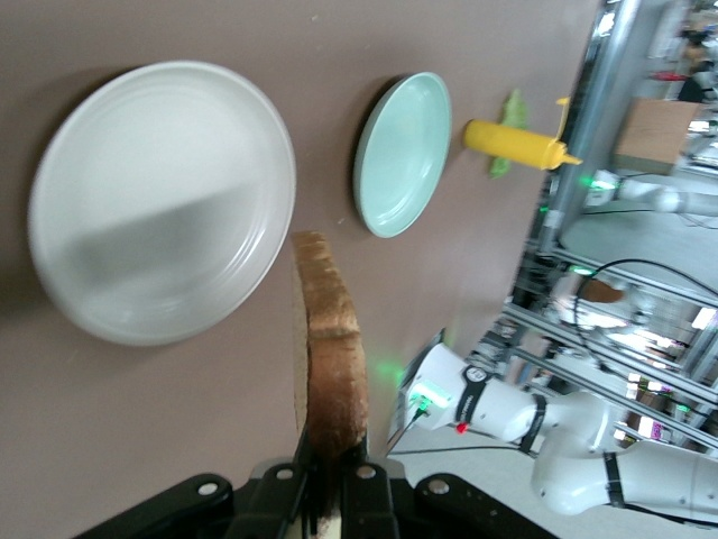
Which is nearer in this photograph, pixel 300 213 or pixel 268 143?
pixel 268 143

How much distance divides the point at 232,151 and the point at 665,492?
0.86m

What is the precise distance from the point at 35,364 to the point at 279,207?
21.1 centimetres

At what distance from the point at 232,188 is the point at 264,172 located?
0.04m

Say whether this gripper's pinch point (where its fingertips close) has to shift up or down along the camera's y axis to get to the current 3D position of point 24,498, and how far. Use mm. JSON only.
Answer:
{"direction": "down", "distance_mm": 98}

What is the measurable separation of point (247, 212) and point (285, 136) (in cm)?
7.0

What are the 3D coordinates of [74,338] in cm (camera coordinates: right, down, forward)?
(-19.7, 4.4, 29.5)

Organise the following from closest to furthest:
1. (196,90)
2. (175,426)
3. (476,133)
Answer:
1. (196,90)
2. (175,426)
3. (476,133)

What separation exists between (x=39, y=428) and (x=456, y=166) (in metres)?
0.65

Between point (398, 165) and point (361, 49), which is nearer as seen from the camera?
point (361, 49)

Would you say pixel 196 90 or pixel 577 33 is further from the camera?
pixel 577 33

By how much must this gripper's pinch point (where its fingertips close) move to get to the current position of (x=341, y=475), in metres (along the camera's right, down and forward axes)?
(0.004, -0.006, -0.044)

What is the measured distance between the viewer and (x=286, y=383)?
54.2cm

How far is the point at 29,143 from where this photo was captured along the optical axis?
0.23 m

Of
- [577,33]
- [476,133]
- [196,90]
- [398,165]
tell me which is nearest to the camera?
[196,90]

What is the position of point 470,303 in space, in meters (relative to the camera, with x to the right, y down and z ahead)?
(0.291, 0.080, 1.172)

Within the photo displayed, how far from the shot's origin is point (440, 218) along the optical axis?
2.511 feet

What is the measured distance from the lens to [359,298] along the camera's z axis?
0.62 m

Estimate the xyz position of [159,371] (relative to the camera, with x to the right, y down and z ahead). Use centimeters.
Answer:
(-17.2, 8.3, 36.7)

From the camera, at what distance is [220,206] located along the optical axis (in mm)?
332

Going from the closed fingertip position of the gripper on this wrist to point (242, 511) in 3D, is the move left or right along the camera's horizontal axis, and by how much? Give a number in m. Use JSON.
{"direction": "left", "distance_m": 0.017}

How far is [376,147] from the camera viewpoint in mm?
501

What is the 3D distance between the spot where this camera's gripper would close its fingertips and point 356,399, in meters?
0.05

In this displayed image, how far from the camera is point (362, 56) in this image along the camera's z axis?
0.43 meters

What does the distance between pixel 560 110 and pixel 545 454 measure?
35.97 inches

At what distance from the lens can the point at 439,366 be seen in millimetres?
942

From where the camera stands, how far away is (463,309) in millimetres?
1140
